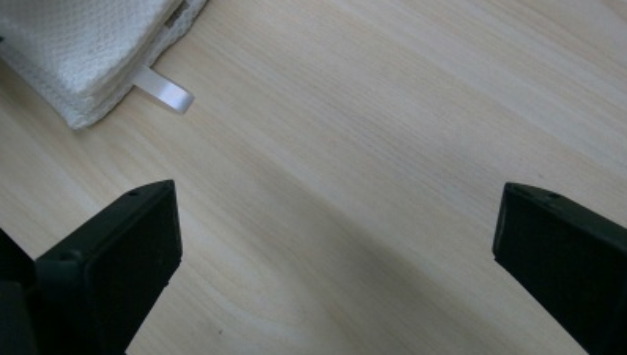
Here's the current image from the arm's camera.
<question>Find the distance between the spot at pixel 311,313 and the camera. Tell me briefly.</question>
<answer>Around 14.6cm.</answer>
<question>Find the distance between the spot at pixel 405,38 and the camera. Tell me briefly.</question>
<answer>Around 16.3cm.</answer>
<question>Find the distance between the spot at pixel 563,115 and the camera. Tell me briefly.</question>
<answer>Around 15.0cm.</answer>
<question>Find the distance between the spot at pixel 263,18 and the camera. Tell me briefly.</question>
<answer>Around 17.1cm.</answer>
